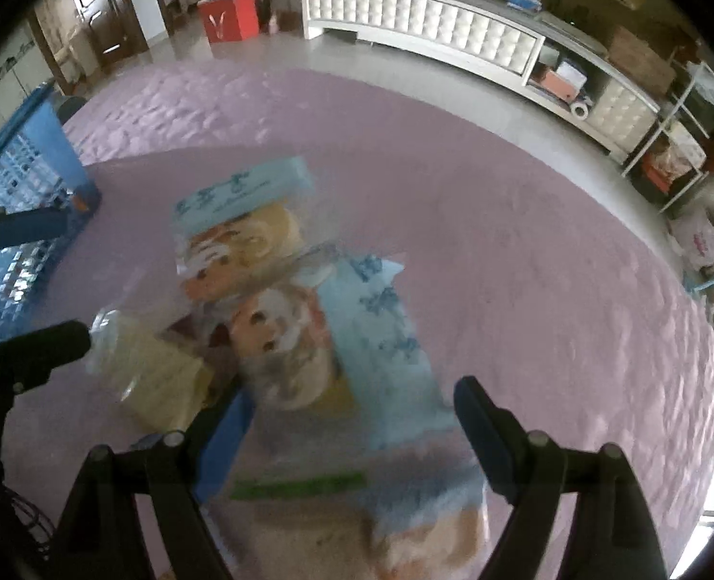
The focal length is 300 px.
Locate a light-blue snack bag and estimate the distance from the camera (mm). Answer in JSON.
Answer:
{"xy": [383, 338], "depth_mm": 105}

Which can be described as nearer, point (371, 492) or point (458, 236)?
point (371, 492)

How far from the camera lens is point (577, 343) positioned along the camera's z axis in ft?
0.450

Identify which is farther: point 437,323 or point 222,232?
point 437,323

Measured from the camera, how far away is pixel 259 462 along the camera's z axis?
0.377 feet

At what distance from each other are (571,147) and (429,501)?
1.337 metres

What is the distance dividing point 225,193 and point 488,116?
1.132 m

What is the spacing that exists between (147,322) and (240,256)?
0.081m

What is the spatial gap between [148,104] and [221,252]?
0.300 metres

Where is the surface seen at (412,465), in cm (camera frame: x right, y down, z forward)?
(2.6, 8.0, 11.6)

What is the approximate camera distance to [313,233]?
0.521 feet

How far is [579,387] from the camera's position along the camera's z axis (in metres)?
0.128

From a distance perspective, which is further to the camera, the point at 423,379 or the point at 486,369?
the point at 486,369

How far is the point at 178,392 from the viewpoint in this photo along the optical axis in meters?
0.108

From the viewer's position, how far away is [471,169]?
0.182m

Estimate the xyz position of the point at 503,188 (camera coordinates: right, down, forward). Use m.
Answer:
(0.101, -0.071, 0.177)

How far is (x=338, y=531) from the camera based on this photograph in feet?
0.337

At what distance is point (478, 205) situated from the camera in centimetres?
17.0
